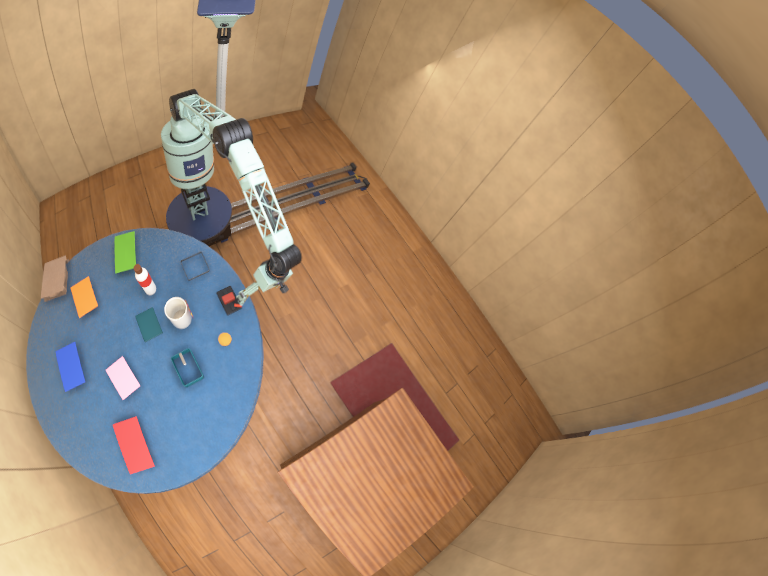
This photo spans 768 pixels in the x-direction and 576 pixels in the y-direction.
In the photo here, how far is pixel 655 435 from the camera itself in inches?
55.58

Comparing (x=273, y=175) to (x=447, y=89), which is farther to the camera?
(x=273, y=175)

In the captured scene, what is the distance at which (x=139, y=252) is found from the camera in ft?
4.36

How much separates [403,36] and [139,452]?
3098 millimetres

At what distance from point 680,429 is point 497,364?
1598 mm

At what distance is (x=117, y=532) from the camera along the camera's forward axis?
1045mm

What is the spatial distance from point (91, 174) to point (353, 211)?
252.9 centimetres

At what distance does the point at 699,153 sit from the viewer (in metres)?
1.01

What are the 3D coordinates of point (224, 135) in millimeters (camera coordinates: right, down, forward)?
(-517, -494, 908)

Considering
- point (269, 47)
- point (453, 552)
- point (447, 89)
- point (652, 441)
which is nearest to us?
point (652, 441)

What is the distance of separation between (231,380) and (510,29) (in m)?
2.44

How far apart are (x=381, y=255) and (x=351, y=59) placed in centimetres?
193.4

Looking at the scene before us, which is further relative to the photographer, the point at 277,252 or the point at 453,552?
the point at 453,552

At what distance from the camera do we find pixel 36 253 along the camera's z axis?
5.046ft

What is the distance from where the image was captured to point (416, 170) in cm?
269.8

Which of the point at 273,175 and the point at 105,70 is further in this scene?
the point at 273,175

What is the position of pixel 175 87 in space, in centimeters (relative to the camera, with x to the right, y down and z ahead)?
(-173.2, -166.5, 200.9)

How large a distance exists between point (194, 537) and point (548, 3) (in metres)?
3.77

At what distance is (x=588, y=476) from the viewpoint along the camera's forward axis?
5.230 feet

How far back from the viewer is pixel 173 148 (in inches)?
53.11

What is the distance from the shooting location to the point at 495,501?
206.3cm

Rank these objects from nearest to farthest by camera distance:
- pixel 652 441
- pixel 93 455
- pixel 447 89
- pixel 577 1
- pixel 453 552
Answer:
pixel 93 455 < pixel 577 1 < pixel 652 441 < pixel 453 552 < pixel 447 89

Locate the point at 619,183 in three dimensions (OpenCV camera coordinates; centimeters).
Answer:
(132.4, -58.7, 146.7)
